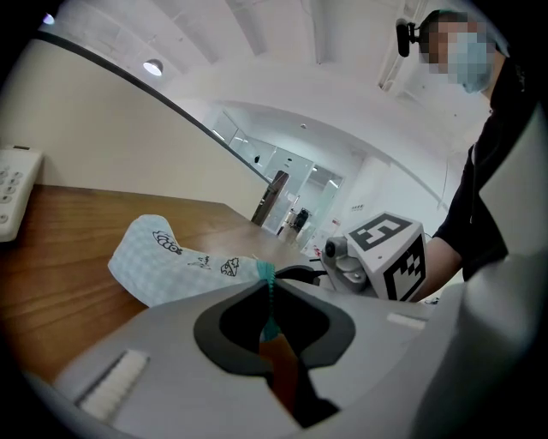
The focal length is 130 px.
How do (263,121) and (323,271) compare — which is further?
(263,121)

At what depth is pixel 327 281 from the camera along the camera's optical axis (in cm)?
11.9

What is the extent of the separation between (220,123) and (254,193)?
343.3 centimetres

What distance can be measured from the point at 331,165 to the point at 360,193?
1.46 metres

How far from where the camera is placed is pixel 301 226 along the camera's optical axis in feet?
13.28

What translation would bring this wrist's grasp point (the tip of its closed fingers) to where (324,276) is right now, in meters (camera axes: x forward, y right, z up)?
(0.017, 0.050, -0.011)

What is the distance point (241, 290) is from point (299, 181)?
3.86m

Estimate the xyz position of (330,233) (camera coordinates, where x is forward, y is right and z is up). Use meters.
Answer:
(2.607, 1.256, -0.352)

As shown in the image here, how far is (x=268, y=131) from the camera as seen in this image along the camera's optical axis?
374.9 cm

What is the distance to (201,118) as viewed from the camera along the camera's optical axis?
2.55 metres

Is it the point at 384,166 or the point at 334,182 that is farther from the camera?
the point at 334,182

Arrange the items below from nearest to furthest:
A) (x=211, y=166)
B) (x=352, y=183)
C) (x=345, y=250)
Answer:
(x=345, y=250)
(x=211, y=166)
(x=352, y=183)

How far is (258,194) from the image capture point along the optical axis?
1.09 m

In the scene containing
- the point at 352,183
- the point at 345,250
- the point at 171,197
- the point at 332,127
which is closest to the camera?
the point at 345,250

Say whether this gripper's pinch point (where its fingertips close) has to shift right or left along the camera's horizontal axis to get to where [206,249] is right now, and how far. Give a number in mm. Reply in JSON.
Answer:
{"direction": "left", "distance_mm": 148}

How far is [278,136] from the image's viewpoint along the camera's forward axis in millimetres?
3663

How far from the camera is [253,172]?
2.735ft

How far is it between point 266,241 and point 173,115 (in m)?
0.52

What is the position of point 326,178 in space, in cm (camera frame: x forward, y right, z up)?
(375.2, 172.3, 120.4)

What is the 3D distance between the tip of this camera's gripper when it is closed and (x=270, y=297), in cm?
2.1

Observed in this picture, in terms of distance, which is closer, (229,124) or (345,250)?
(345,250)

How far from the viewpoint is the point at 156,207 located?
274 mm

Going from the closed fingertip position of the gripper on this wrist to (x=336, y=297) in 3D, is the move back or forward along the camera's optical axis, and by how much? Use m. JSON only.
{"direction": "back", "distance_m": 0.043}

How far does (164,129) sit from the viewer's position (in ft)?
0.82

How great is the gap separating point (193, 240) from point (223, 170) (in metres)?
0.42

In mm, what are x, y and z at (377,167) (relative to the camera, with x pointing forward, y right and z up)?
(1911, 1963, 923)

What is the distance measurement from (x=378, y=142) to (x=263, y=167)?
3.13 meters
